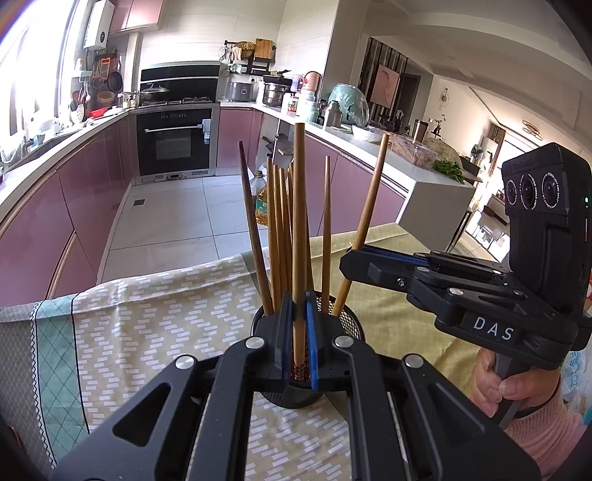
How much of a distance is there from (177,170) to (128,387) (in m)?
2.279

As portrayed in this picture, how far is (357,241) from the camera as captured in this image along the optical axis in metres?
0.139

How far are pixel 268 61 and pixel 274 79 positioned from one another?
2.800ft

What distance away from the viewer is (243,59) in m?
1.901

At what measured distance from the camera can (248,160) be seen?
89.58 inches

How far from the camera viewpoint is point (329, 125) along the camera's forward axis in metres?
1.204

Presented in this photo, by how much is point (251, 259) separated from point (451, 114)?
17.755 feet

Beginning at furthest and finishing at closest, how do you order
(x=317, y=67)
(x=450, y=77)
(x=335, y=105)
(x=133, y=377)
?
(x=450, y=77), (x=317, y=67), (x=335, y=105), (x=133, y=377)

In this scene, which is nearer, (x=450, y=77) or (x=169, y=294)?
(x=169, y=294)

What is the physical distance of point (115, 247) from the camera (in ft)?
3.877

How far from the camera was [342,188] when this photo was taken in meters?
0.962

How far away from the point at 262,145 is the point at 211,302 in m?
1.883

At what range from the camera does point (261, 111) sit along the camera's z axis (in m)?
1.814

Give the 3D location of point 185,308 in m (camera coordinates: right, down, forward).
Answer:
(-0.139, 0.085, 0.252)

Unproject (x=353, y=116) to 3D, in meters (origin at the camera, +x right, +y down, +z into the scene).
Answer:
(0.395, -0.875, 1.413)

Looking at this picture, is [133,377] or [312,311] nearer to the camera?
[312,311]

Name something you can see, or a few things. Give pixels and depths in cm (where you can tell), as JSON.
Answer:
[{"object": "cloth-covered counter", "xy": [148, 315], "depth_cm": 22.4}, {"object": "oven", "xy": [174, 144], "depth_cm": 181.7}, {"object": "black mesh holder", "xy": [352, 326]}]

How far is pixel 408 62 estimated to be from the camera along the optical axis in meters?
2.794
